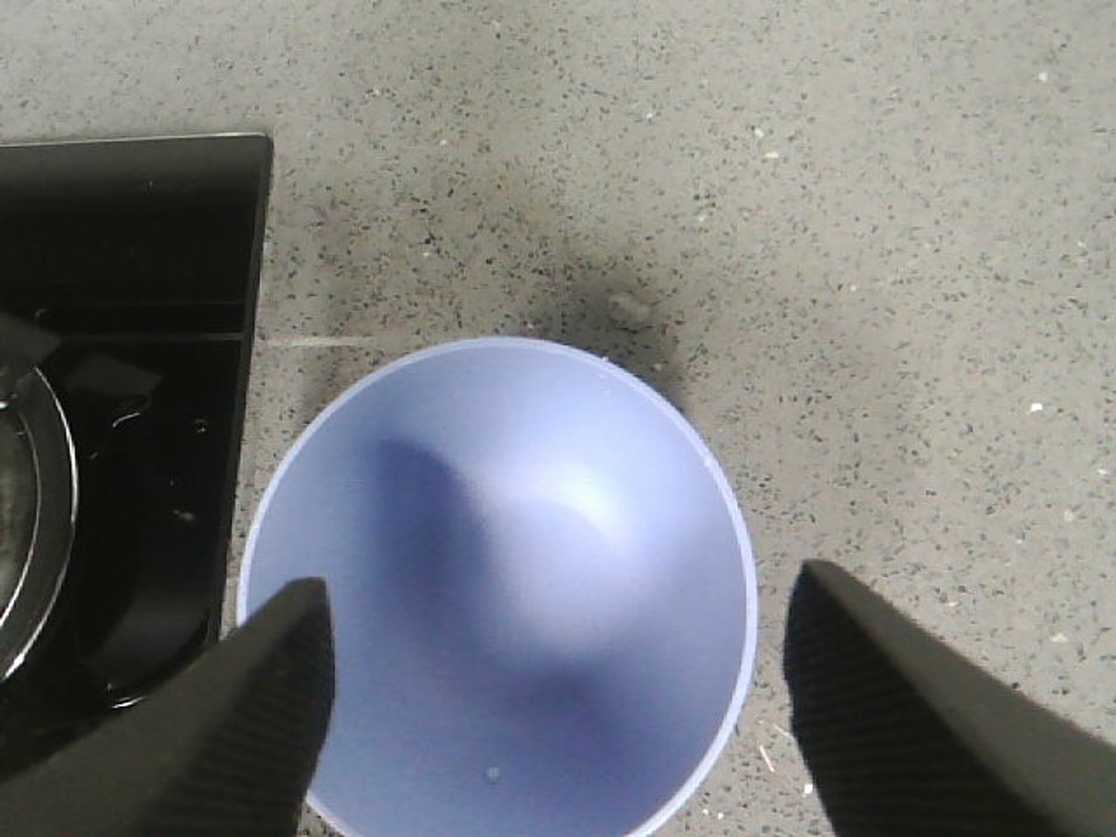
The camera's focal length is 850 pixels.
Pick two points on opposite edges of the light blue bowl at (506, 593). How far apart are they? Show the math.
Real size ~ 14.7 cm
Opposite edges: (244, 587), (755, 587)
Size in the image = 755 - 244 = 511 px
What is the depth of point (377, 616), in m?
0.293
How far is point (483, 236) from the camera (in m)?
0.343
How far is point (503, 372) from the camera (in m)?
0.263
